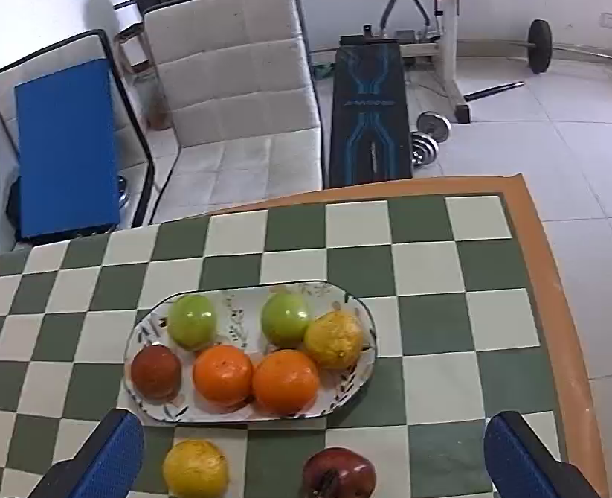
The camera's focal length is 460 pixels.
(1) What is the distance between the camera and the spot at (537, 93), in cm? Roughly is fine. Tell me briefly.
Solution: The spot at (537, 93) has a depth from the camera of 195 centimetres.
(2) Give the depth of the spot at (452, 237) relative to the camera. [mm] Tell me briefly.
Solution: In this image, the depth of the spot at (452, 237) is roughly 552 millimetres.
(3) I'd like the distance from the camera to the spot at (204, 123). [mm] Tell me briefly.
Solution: In camera coordinates, the spot at (204, 123) has a depth of 1211 millimetres.
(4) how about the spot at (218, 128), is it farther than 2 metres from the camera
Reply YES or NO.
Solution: NO.
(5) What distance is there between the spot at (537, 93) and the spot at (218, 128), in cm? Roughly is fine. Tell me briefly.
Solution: The spot at (537, 93) and the spot at (218, 128) sit about 160 centimetres from each other.
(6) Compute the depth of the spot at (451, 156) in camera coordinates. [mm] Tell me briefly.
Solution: The z-distance from the camera to the spot at (451, 156) is 1709 millimetres.
